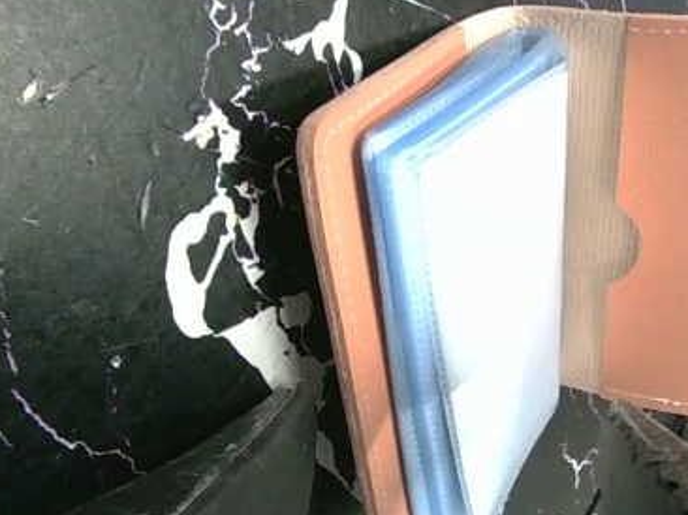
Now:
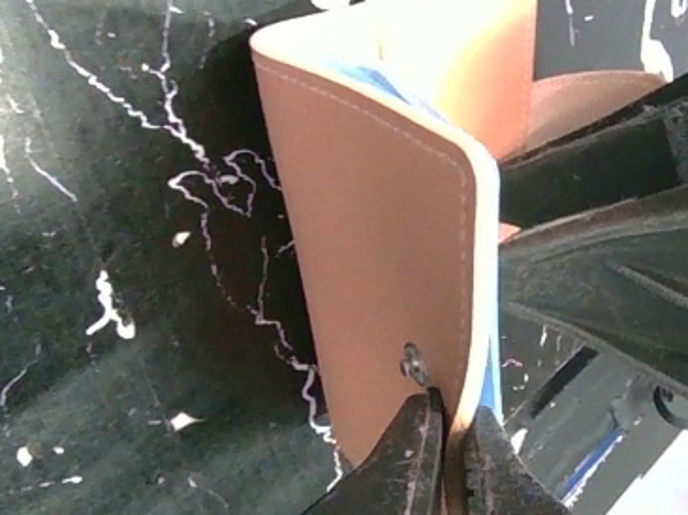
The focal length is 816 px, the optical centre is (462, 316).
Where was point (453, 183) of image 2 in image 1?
moved
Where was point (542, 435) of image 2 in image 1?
out of view
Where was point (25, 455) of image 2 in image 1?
out of view
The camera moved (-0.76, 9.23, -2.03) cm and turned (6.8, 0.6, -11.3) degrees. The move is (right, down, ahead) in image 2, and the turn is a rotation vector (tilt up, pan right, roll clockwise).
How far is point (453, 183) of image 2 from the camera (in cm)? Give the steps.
In image 1: it moved, so can't triangulate
Depth by eye ≈ 11.6 cm
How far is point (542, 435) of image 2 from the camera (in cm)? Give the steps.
In image 1: out of view, so can't triangulate
Depth by eye ≈ 34.1 cm
